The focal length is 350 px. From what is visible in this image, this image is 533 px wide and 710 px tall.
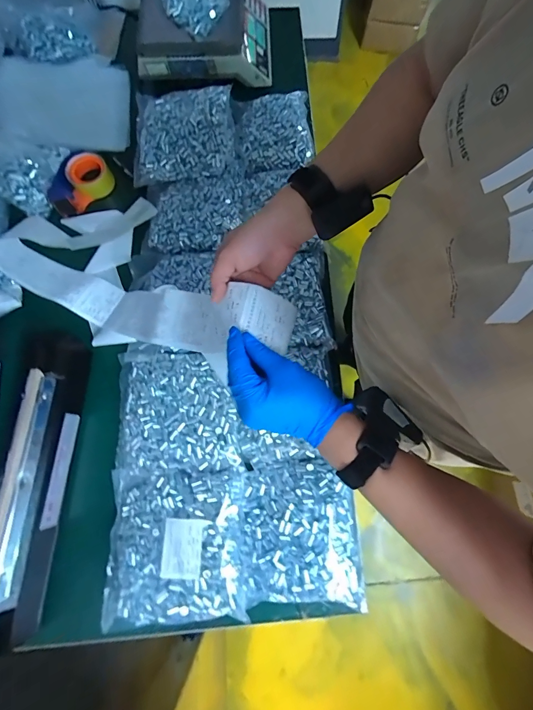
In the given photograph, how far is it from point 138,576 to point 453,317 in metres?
0.59

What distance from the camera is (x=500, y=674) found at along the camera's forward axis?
1167mm

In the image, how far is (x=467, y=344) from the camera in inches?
8.87

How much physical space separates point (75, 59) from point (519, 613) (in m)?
1.25

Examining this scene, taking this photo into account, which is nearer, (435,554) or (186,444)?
(435,554)

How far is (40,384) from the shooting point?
22.75 inches

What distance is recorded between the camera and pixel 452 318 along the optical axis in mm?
239

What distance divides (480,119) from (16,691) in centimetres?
108.0

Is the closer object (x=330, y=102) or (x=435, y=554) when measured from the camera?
(x=435, y=554)

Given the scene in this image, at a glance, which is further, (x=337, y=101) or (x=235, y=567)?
(x=337, y=101)

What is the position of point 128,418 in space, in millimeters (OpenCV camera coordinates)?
(-238, 106, 644)

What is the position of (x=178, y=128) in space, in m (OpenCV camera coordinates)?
(-0.176, -0.465, 0.682)

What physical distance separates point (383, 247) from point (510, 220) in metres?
0.13

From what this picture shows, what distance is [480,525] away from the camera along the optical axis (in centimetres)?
30.1

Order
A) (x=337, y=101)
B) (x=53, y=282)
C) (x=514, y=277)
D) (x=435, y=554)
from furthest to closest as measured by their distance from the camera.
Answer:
(x=337, y=101)
(x=53, y=282)
(x=435, y=554)
(x=514, y=277)

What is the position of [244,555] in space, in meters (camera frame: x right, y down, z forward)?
(-0.031, 0.308, 0.580)

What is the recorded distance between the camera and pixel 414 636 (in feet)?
3.95

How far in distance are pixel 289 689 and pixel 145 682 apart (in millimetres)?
668

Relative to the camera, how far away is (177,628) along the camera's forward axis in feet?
1.86

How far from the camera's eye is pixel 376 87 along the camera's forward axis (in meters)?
0.35

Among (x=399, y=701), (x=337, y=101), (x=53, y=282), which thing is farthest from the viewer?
(x=337, y=101)

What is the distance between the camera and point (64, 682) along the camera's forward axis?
73.4 cm

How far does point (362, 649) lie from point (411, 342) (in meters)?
1.32
